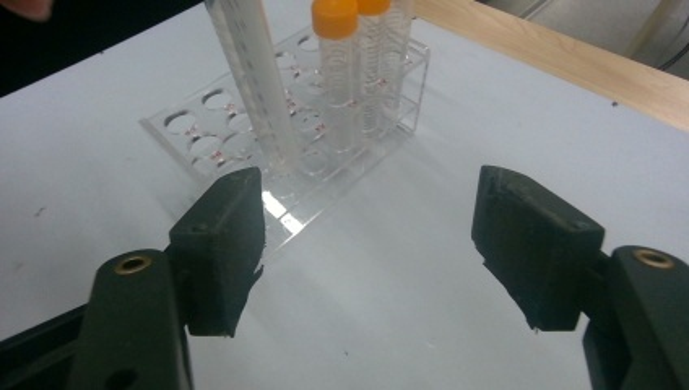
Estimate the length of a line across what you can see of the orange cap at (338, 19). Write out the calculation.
True size ≈ 1.9 cm
Opposite edges: (312, 19), (356, 19)
Size in the image = 356 − 312 = 44 px
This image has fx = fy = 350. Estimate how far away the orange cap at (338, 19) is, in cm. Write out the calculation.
Depth = focal length × true size / size in the image = 350 × 1.9 / 44 = 15.1 cm
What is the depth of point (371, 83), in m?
0.20
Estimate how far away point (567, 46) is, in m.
0.36
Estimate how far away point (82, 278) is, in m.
0.22
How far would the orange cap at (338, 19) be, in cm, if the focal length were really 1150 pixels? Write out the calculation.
Depth = focal length × true size / size in the image = 1150 × 1.9 / 44 = 49.7 cm
